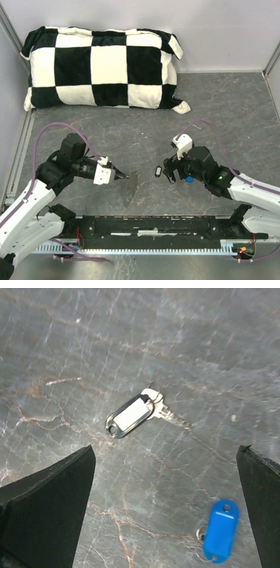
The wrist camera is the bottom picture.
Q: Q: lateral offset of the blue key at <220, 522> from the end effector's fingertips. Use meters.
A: Right by 0.043 meters
